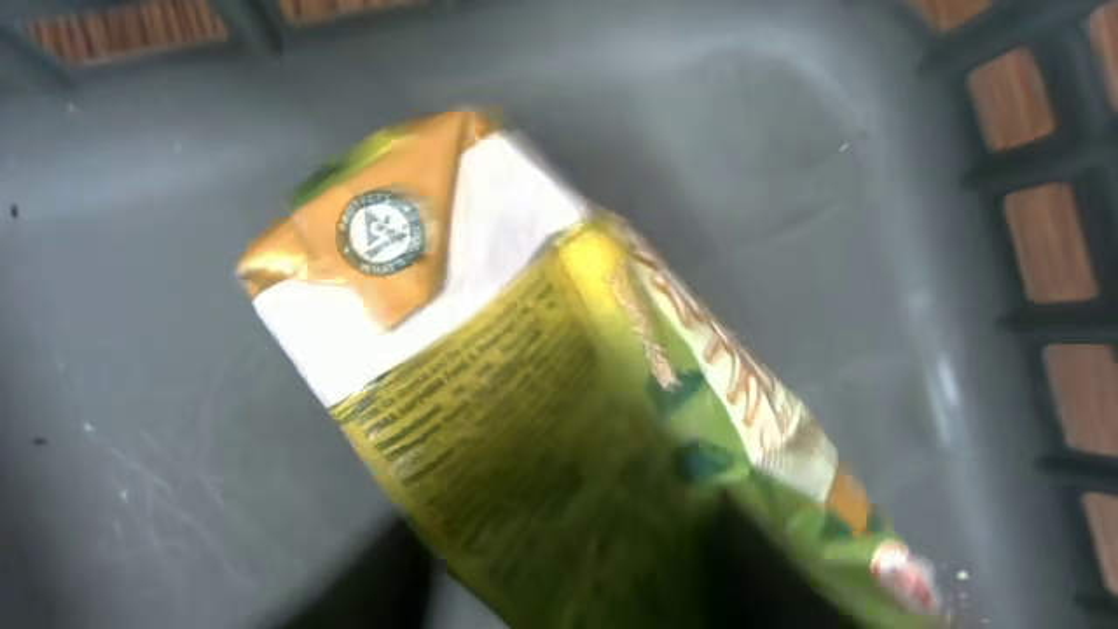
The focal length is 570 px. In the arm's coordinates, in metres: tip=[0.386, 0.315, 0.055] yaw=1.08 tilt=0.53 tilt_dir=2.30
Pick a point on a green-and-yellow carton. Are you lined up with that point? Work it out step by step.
Green-and-yellow carton: at (577, 404)
Spot straight below the gripper: (555, 516)
Error right in the picture ≈ -0.002 m
Error up in the picture ≈ 0.021 m
Picture right, in the arm's axes = (cos(yaw), sin(yaw)) = (cos(1.08), sin(1.08)) = (0.471, 0.882)
Picture up, in the arm's axes = (-sin(yaw), cos(yaw)) = (-0.882, 0.471)
Move = error right × picture right + error up × picture up = -0.002 × (0.471, 0.882) + 0.021 × (-0.882, 0.471) = (-0.019, 0.008) m
Goal = tip + move = (0.386, 0.315) + (-0.019, 0.008) = (0.367, 0.323) m
Length of the move = √((-0.019)² + 0.008²) = 0.021 m
Lined up (within 0.02 m)? 0.021 ≥ 0.02, so no
